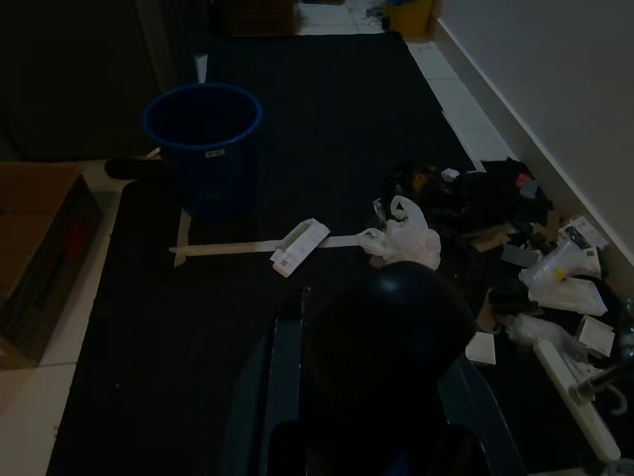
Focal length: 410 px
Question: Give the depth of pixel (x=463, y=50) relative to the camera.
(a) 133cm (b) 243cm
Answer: a

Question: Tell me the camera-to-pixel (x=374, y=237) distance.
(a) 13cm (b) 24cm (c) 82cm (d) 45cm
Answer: c

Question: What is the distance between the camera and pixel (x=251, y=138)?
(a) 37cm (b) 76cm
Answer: b

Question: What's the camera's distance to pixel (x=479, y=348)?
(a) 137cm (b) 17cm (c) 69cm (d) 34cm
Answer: c

